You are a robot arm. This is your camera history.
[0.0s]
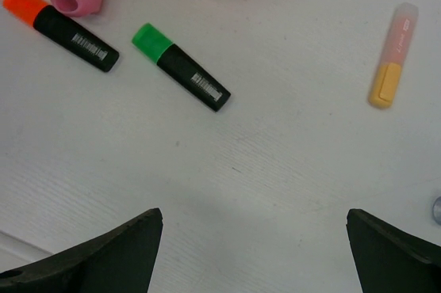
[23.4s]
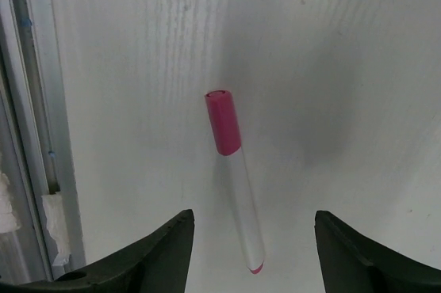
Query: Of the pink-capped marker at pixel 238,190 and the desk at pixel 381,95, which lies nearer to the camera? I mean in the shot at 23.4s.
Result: The desk is the nearer one.
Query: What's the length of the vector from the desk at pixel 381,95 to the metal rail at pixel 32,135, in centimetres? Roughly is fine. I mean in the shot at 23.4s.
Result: roughly 18 cm
